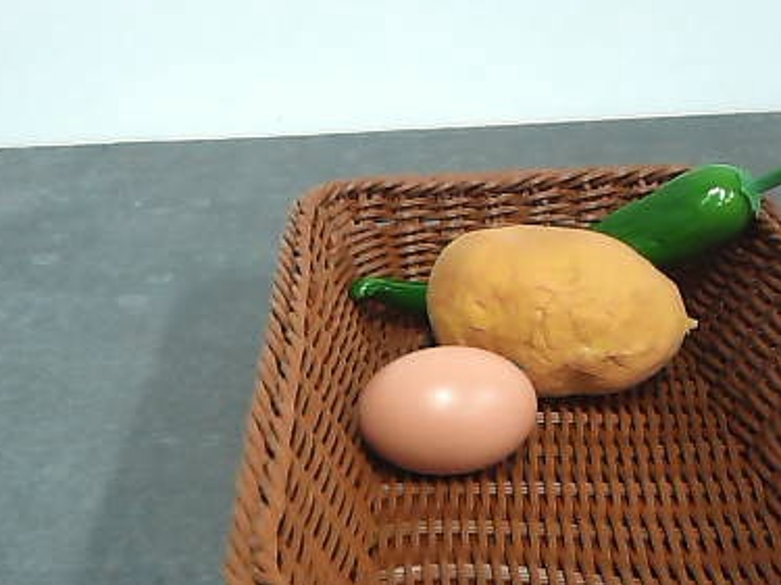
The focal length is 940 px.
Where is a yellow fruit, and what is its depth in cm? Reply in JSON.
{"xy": [569, 304], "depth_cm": 32.6}
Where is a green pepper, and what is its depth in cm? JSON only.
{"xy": [709, 202], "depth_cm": 36.7}
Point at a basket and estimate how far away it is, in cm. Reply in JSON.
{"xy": [704, 565], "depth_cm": 28.7}
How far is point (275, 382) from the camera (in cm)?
28.8
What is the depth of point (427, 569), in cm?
29.0
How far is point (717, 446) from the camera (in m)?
0.335
